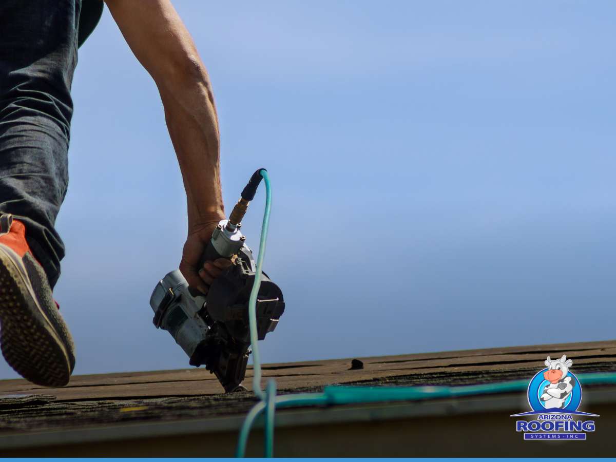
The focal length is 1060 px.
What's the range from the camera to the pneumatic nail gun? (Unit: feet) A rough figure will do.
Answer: roughly 6 ft
